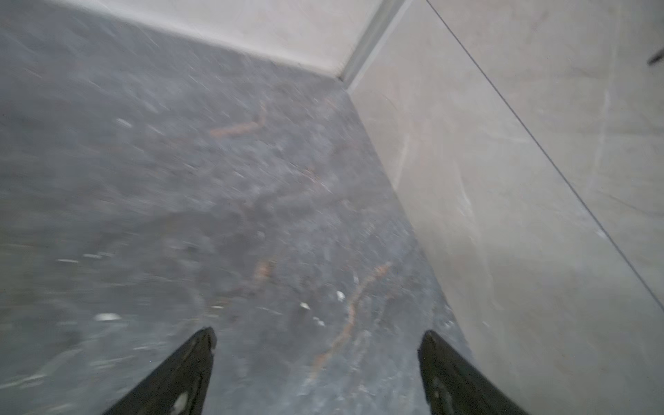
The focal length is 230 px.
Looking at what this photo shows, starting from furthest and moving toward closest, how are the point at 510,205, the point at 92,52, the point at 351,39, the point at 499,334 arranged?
the point at 351,39 → the point at 499,334 → the point at 510,205 → the point at 92,52

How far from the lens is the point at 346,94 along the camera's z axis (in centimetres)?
49.8

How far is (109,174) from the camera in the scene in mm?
220

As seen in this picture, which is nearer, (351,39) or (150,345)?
(150,345)

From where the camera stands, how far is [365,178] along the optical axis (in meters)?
0.397

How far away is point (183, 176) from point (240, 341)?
169mm

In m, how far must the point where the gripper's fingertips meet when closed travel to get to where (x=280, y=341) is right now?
0.153

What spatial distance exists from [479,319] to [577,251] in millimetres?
173

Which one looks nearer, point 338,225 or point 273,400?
point 273,400

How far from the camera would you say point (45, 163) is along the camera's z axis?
0.660ft

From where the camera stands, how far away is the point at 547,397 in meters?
0.347

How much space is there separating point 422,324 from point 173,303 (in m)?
0.298

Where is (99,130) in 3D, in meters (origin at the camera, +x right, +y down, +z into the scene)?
(-0.222, -0.073, 0.234)

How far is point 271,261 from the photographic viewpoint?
0.256m

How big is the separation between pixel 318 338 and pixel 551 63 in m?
0.434

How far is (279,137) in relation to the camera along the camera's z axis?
34.7cm

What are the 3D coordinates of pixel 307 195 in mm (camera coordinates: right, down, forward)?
(-17, -15, 321)

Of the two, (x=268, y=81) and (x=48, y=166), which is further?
(x=268, y=81)

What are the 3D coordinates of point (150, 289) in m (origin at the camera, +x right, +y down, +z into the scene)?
(-0.142, 0.065, 0.196)

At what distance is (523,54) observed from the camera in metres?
0.320

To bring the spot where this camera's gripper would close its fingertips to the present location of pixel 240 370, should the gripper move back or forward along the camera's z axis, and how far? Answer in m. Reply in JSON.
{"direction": "forward", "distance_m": 0.106}

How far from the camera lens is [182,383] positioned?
72 mm

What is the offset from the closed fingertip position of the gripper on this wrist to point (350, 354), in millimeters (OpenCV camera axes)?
(35, 99, 156)

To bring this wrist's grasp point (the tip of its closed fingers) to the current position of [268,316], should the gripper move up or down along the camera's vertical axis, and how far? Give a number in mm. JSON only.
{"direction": "down", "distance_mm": 51}

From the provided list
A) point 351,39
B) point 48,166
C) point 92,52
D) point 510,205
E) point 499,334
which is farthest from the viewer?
point 351,39

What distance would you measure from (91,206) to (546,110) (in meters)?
0.529

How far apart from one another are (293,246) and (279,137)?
0.526 feet
